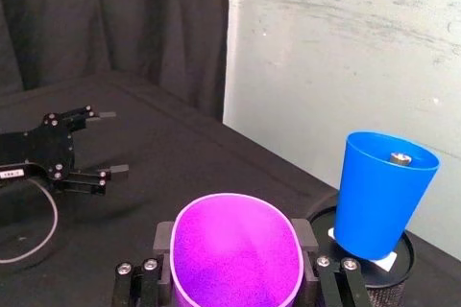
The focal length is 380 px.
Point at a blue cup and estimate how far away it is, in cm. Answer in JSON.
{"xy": [381, 191], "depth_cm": 25.4}
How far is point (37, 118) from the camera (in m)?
0.692
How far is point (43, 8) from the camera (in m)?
0.763
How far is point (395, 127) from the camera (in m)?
0.734
